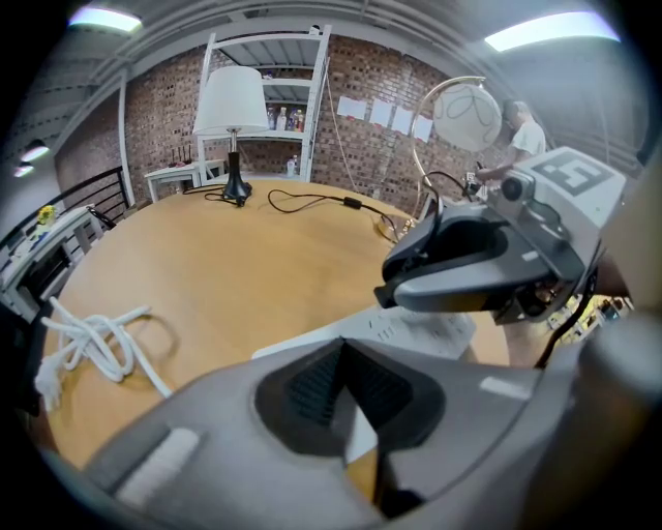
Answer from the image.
1. From this vantage point, how far off is pixel column 322, row 249? Report lengths in inches.
9.8
2. Is it the case that pixel column 253, row 343 is closer to the camera than pixel column 430, row 156? Yes or no?
Yes
3. Estimate the true distance between pixel column 433, row 283 and pixel column 430, row 156. Report lengths in inches.
85.8
4. Distance from pixel column 253, row 343 to pixel column 322, row 249? Report lengths in inches.
6.6
5. the depth at pixel column 206, row 229? Report lengths in inches.
9.7
6. depth from camera for pixel column 293, row 243
Report lengths in inches.
9.9
7. I'd like the distance from the camera to pixel column 433, row 283. Report lengths in inches.
3.0
8. What is the distance between the camera and pixel column 326, row 147? Report lengths in inches.
55.3
